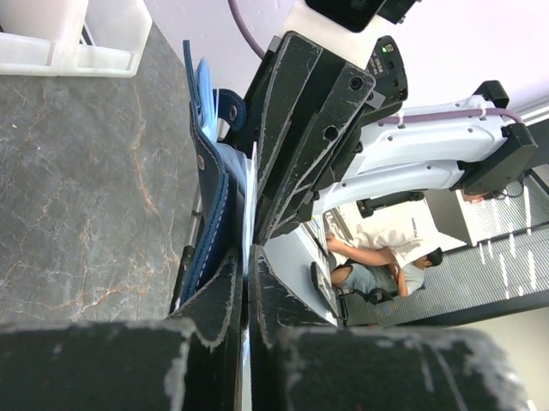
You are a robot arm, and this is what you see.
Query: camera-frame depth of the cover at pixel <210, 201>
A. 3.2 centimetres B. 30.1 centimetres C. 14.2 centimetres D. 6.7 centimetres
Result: C.
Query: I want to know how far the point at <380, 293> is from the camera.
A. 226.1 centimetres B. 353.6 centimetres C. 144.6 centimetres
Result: B.
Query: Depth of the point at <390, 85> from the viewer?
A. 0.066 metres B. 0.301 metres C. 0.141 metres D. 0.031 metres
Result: B.
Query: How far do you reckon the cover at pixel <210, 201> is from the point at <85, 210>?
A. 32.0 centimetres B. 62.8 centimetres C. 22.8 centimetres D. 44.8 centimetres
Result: C.
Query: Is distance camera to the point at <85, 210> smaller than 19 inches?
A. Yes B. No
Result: A.
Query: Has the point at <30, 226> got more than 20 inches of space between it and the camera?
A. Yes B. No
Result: B.
